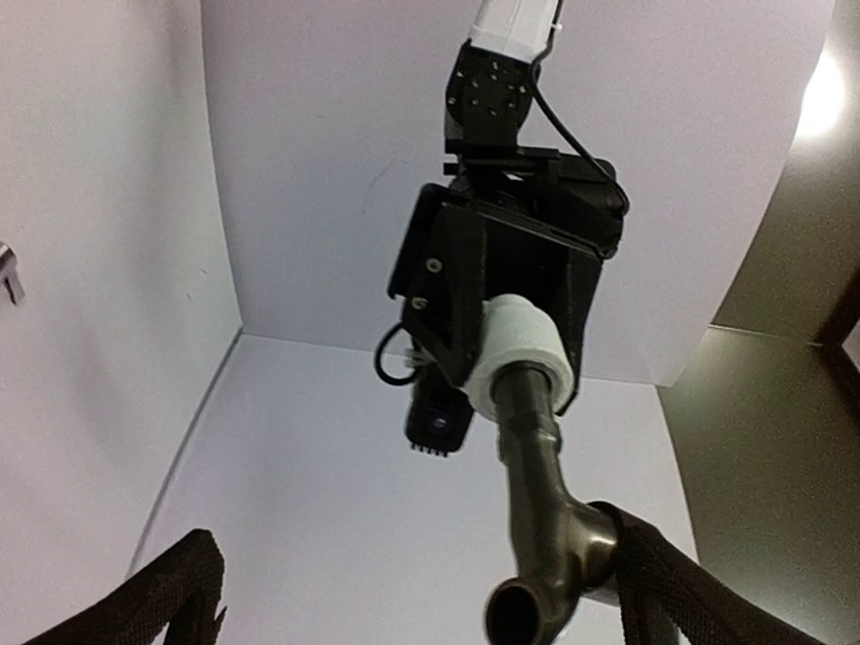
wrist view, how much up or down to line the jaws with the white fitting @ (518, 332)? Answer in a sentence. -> Moving 15 millimeters up aligns it.
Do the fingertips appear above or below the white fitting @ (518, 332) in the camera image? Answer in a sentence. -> In the camera image, the fingertips are below the white fitting @ (518, 332).
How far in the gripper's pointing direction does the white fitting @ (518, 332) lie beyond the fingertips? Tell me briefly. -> About 78 millimeters.
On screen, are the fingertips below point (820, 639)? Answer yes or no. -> No.
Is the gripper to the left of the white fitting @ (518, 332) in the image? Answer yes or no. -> yes
